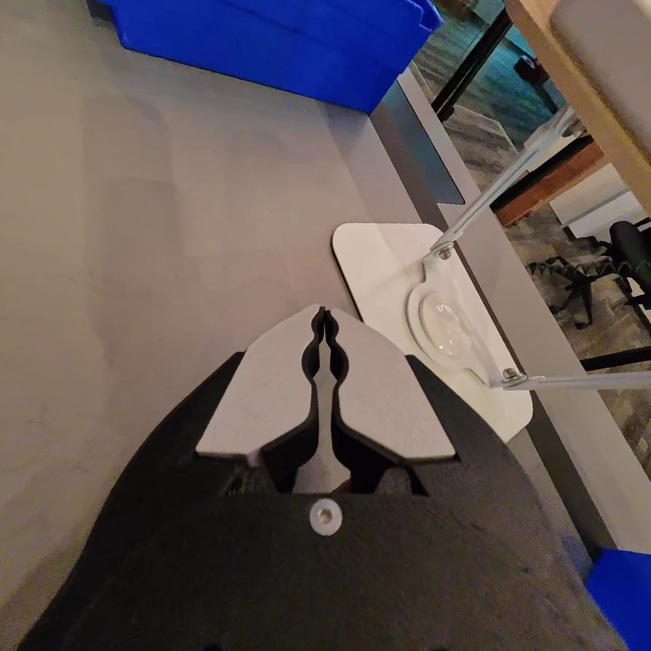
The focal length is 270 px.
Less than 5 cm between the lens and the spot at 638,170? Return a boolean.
false
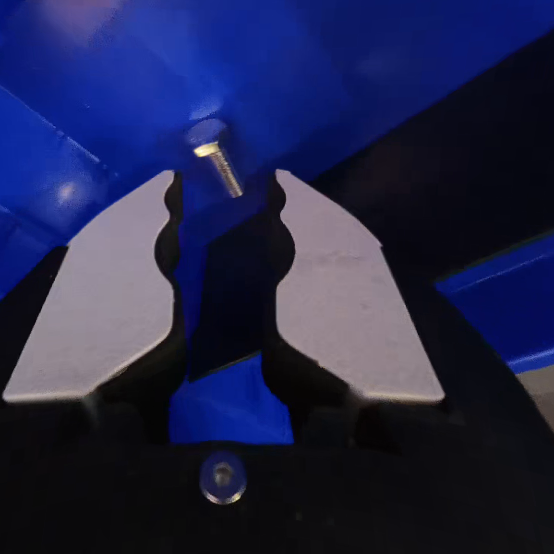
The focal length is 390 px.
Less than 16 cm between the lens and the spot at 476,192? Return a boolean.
true
